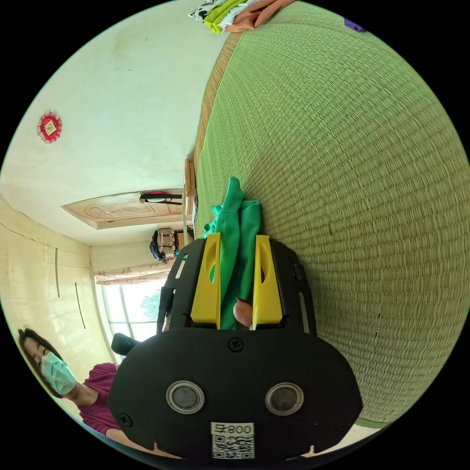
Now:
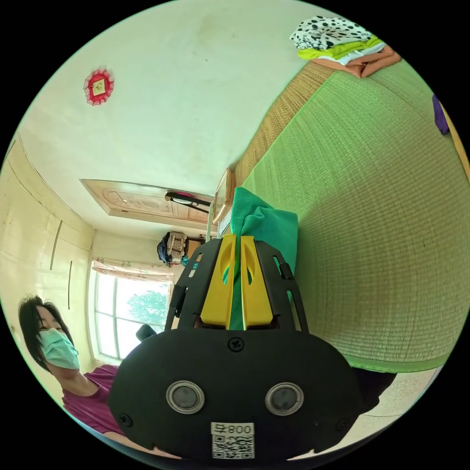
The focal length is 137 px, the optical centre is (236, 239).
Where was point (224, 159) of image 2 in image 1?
[180, 151]
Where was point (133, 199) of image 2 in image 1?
[114, 209]
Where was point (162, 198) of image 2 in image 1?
[138, 201]
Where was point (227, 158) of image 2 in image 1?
[183, 150]
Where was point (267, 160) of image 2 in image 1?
[205, 146]
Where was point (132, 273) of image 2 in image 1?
[134, 278]
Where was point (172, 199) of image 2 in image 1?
[146, 200]
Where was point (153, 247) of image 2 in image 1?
[147, 248]
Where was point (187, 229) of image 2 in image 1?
[172, 223]
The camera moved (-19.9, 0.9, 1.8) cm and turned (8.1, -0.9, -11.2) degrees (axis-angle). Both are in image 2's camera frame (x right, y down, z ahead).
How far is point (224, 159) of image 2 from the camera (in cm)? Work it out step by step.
Match in image 1: (180, 151)
Lens distortion: too large to triangulate
Depth ≈ 96.8 cm
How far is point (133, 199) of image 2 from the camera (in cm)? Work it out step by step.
Match in image 1: (114, 209)
Lens distortion: too large to triangulate
Depth ≈ 154.0 cm
